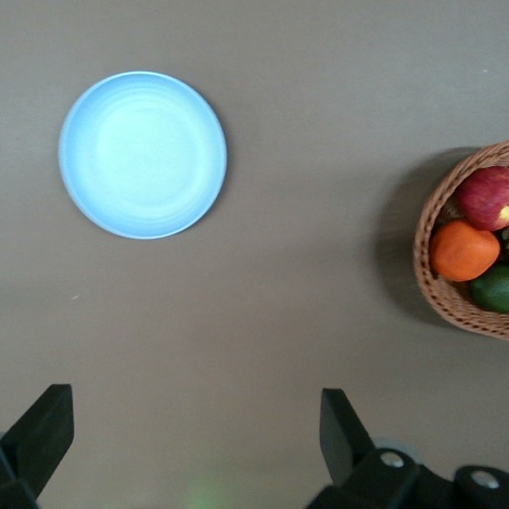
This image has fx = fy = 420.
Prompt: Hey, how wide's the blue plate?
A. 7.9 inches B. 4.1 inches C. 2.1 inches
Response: A

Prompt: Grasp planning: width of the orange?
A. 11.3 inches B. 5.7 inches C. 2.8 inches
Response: C

